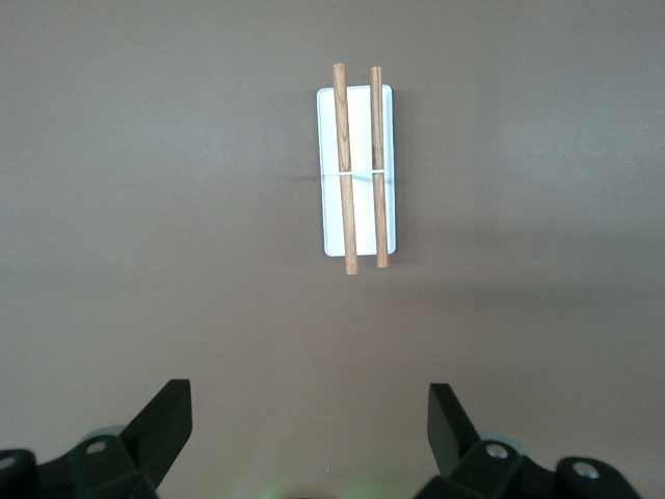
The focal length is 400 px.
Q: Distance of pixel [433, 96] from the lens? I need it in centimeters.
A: 57 cm.
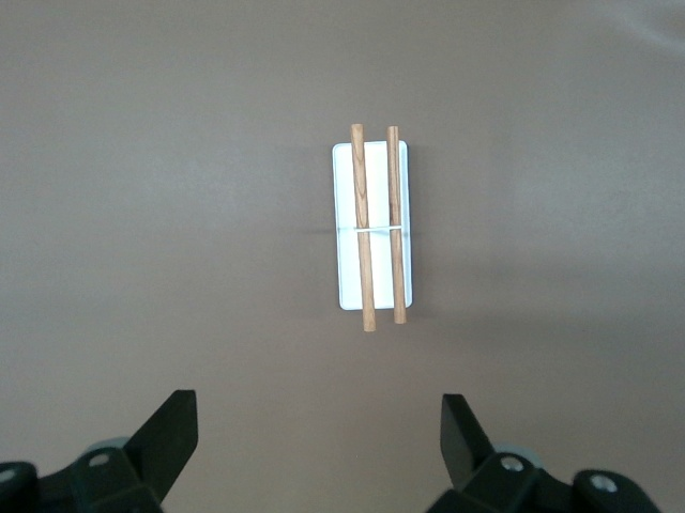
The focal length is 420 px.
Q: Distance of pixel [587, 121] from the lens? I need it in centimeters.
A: 58 cm.
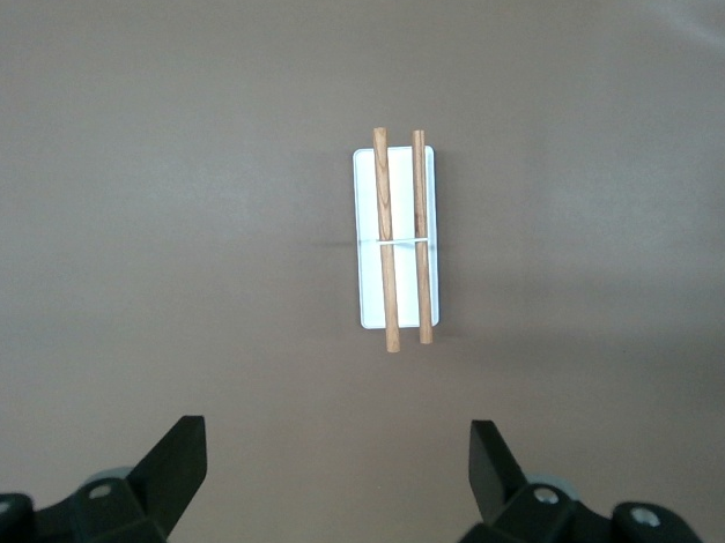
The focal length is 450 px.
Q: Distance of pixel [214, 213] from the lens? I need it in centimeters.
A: 61 cm.
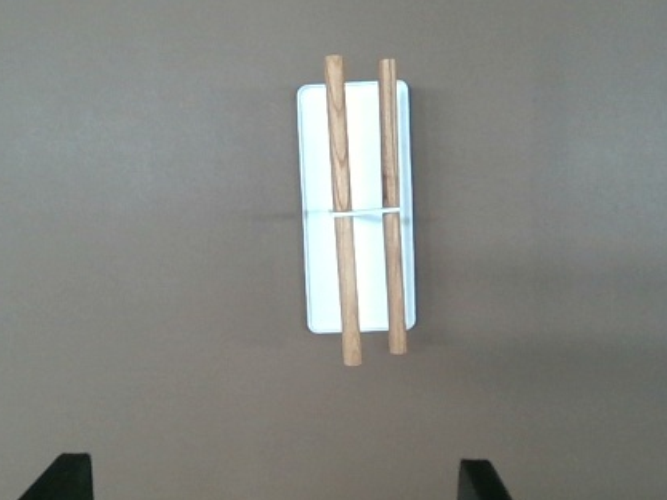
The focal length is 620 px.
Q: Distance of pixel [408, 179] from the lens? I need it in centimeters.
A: 60 cm.
